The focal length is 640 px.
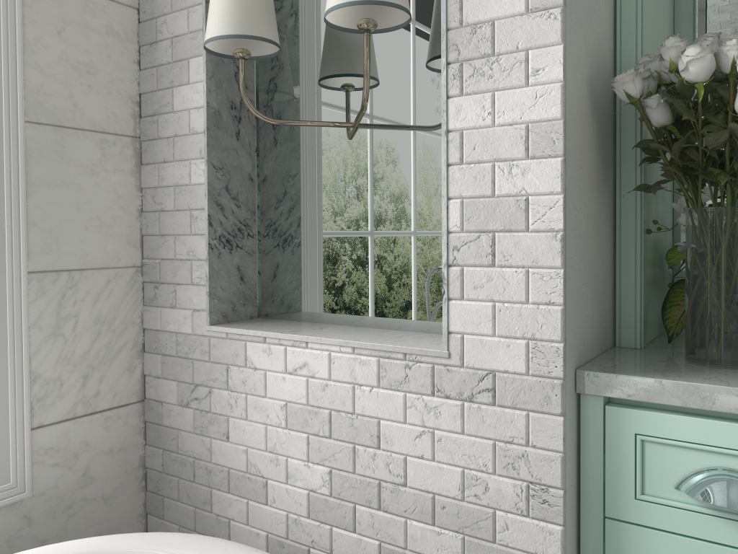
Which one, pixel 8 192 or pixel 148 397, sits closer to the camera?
pixel 8 192

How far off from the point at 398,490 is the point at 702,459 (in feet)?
1.94

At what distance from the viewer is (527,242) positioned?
1.18 m

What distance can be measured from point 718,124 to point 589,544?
0.82 meters

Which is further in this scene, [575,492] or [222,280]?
[222,280]

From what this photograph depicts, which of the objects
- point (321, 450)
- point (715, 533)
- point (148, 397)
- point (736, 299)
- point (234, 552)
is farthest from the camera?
point (148, 397)

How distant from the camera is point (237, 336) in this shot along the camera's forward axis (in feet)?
5.30

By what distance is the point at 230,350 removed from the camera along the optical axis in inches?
64.3

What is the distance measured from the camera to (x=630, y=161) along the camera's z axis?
1.42 metres

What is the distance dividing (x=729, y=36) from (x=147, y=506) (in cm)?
185

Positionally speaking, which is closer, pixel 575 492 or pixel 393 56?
pixel 575 492

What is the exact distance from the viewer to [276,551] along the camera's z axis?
1559 millimetres

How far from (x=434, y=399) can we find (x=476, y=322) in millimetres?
189

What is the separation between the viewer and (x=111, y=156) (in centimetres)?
174

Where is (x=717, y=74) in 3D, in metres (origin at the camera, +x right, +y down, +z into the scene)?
(0.63, -0.32, 1.15)

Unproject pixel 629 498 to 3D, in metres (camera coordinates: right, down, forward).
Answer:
(0.48, 0.45, 1.17)

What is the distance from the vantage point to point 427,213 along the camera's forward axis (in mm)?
1508

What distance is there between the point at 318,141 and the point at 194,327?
23.5 inches

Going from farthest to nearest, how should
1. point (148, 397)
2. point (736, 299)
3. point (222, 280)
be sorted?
1. point (148, 397)
2. point (222, 280)
3. point (736, 299)

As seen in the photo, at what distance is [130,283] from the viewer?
1.80 metres

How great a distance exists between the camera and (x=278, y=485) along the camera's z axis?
155 cm

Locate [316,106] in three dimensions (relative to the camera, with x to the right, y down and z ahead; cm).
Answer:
(-14, -38, 169)

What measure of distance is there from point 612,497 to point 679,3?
131 centimetres
